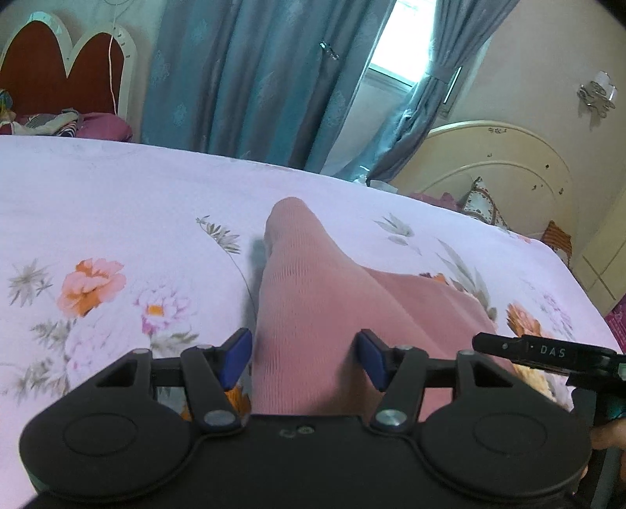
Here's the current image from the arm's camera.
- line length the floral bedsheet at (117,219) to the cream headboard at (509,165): 167.4cm
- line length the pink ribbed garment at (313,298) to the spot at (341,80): 105.7cm
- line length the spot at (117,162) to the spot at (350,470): 41.1cm
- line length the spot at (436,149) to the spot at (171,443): 143.1cm
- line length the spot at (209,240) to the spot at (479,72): 147.5cm
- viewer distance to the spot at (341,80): 93.0cm
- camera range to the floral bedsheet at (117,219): 23.8cm
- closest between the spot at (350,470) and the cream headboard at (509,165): The spot at (350,470)
